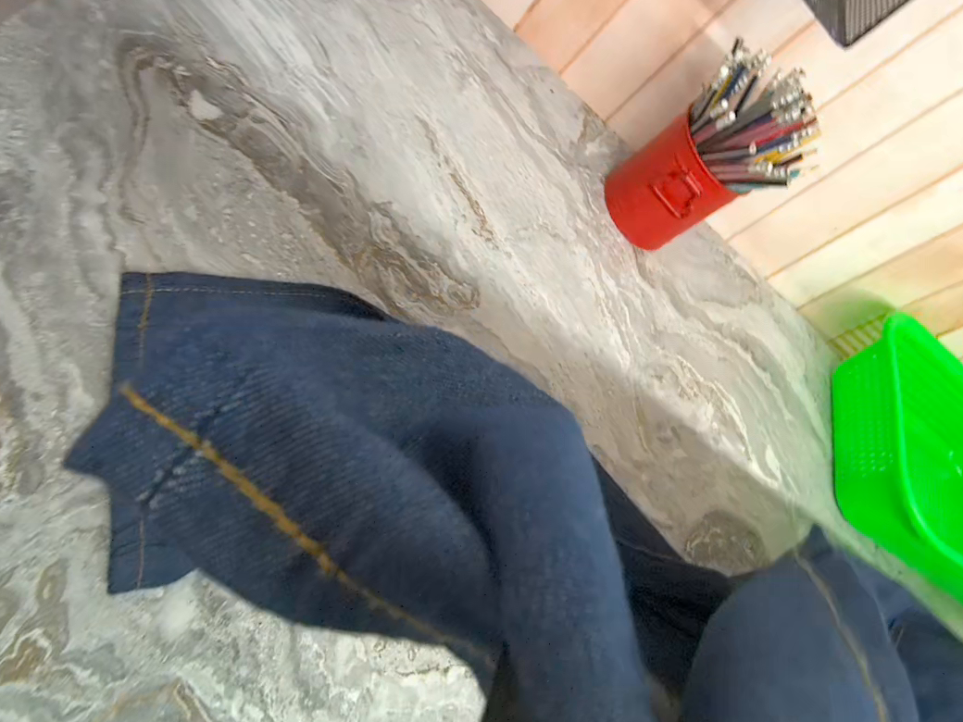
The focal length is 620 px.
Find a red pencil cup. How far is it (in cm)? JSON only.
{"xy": [664, 191], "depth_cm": 58.0}
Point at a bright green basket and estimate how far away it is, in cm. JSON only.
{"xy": [942, 480], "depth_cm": 83.7}
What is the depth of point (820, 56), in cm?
60.1
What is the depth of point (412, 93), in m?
0.530
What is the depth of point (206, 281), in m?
0.377
